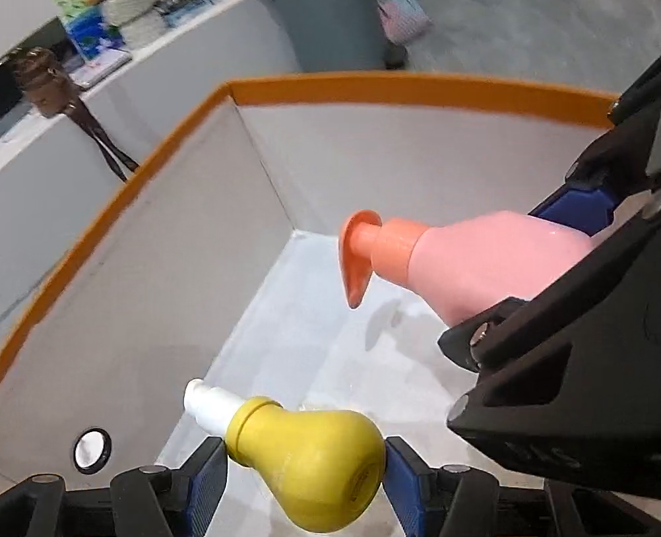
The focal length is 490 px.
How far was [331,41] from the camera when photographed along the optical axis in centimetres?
114.2

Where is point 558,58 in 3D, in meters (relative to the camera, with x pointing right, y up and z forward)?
(0.603, 0.575, 1.132)

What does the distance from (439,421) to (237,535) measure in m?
0.11

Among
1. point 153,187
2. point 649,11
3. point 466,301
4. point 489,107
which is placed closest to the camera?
point 466,301

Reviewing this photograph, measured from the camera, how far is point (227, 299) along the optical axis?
0.895ft

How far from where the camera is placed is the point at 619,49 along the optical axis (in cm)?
111.5

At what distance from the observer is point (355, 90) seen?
0.21 metres

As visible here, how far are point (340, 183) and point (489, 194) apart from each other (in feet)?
0.27

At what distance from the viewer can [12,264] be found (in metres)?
1.04

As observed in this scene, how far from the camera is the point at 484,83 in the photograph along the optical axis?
18.1 centimetres

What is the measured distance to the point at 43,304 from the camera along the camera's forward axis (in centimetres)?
17.2

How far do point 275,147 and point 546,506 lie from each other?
228 mm

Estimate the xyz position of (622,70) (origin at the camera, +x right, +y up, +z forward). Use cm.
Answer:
(75.0, 53.7, 104.3)

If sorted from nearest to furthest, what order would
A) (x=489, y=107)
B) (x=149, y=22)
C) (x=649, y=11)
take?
1. (x=489, y=107)
2. (x=149, y=22)
3. (x=649, y=11)

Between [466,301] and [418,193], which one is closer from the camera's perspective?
[466,301]

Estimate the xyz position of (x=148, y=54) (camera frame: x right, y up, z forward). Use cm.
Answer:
(-42.9, 53.0, 105.9)

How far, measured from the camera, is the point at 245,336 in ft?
0.90

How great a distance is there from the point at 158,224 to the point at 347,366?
0.12m

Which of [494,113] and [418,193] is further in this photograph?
[418,193]

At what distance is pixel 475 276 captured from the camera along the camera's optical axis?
0.15 metres

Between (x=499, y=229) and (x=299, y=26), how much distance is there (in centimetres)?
115.2

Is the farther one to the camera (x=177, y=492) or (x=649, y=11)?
(x=649, y=11)

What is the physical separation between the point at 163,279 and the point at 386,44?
1.19 metres
